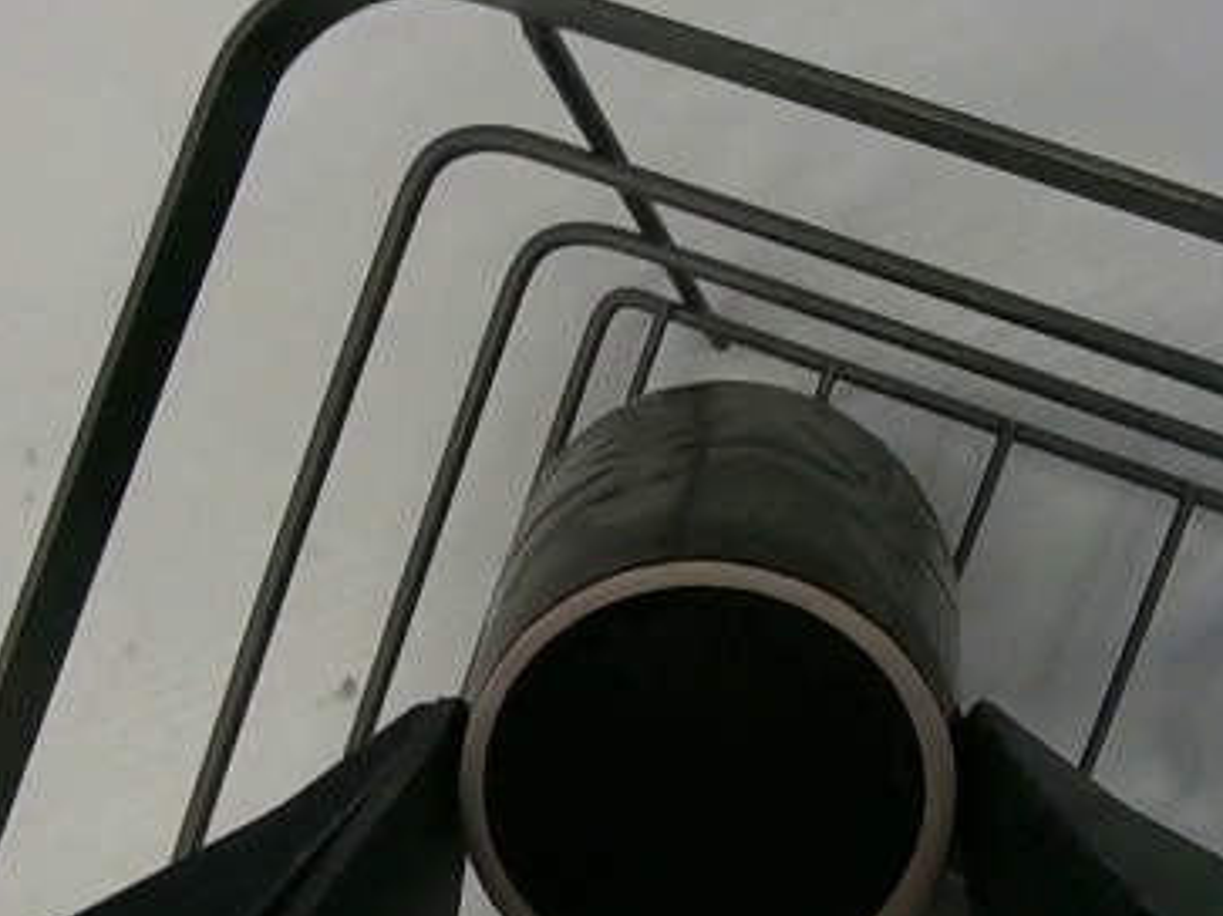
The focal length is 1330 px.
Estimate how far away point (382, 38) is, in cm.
25.2
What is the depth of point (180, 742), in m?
0.27
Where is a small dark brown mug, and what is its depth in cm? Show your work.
Position in the image: (712, 766)
Edge pixels: (466, 700), (955, 700)
Span in pixels = 955 − 466 = 489 px
Real span ≈ 4.6 cm
Distance from the camera = focal length × real span / span in pixels = 1330 × 4.6 / 489 = 12.5 cm
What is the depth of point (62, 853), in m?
0.27
